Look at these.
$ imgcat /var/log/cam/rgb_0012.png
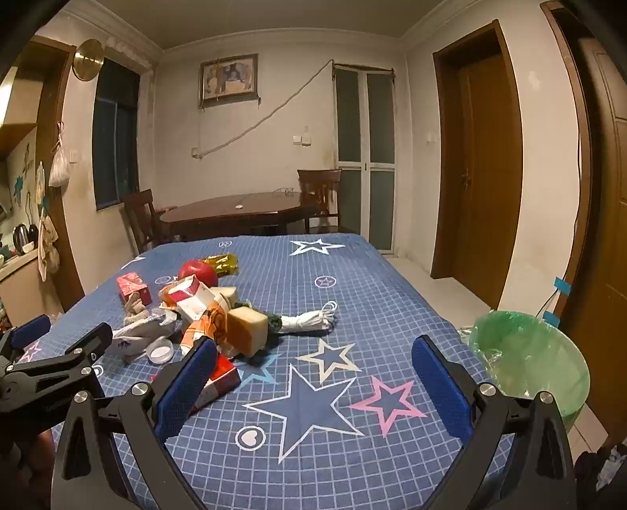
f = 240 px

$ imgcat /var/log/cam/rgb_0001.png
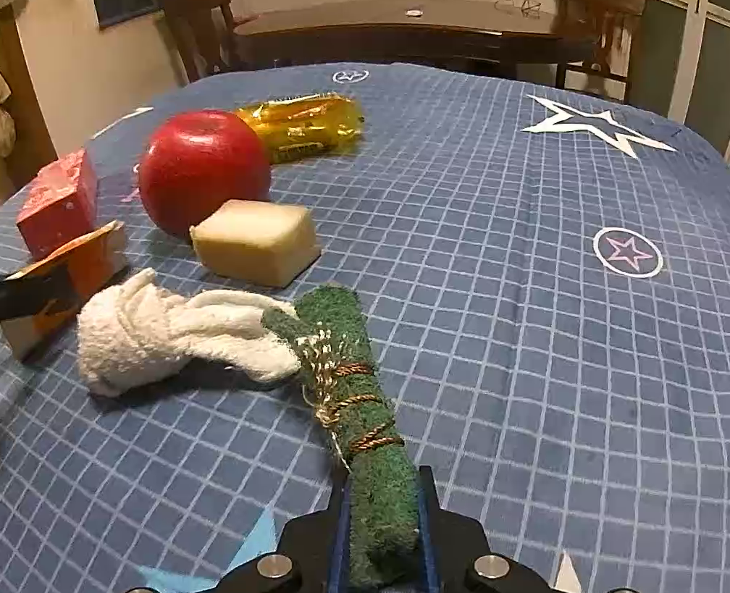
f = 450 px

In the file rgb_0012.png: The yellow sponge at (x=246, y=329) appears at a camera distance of 26 cm.
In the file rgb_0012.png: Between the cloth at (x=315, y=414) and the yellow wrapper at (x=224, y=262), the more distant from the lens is the yellow wrapper.
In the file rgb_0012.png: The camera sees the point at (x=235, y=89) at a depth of 191 cm.
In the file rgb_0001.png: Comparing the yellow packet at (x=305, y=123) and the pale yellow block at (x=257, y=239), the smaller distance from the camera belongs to the pale yellow block.
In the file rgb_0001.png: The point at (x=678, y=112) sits 170 cm from the camera.
